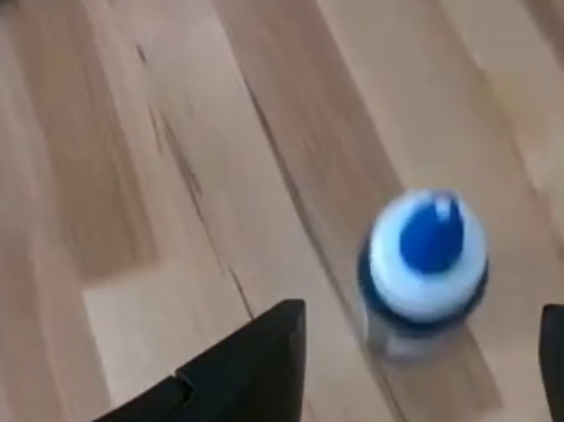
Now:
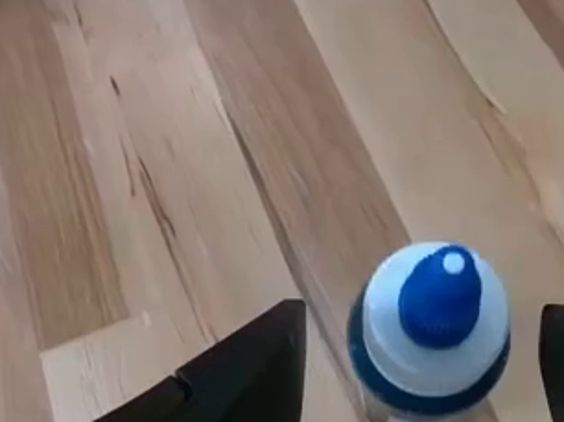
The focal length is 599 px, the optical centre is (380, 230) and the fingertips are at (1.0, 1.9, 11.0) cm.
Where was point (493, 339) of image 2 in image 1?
[473, 271]
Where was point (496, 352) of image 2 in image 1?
[476, 282]
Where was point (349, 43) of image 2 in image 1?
[354, 15]
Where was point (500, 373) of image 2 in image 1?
[479, 299]
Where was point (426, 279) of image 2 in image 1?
[425, 221]
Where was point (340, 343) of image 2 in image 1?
[346, 285]
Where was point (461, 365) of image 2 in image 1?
[449, 291]
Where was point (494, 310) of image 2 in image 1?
[475, 245]
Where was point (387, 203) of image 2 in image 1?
[386, 159]
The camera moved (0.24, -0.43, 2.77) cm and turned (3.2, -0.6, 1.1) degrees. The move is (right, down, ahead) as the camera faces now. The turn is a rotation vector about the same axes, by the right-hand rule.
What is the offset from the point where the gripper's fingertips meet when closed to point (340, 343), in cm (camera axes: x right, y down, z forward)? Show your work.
Match in image 1: (346, 285)
Lens distortion: small
Corrected for the turn = (346, 285) rotated by (-3.2, 0.6, -1.1) degrees = (353, 319)
Disparity in y = 319 - 343 = -24 px
Pixels from centre = 319 - 230 = 89 px
Depth = (focal length · move down - pixels from centre · move ahead) / disparity = (599 · (-0.43) - 89 · 2.77) / (-24) = (-257.57 - 246.53) / (-24) = -504.1 / (-24) = 21.0 cm
Right of the camera = (x - centre x) · depth / focal length = (340 - 380) · 21.0 / 599 = -1.4 cm
Down from the camera = (y - centre y) · depth / focal length = (343 - 230) · 21.0 / 599 = 4.0 cm
Offset = (right, down, depth) - fingertips = (-1.4, 4.0, 21.0) - (1.0, 1.9, 11.0) = (-2.4, 2.1, 10.0) cm
Would closing now pinch that exact spot? no
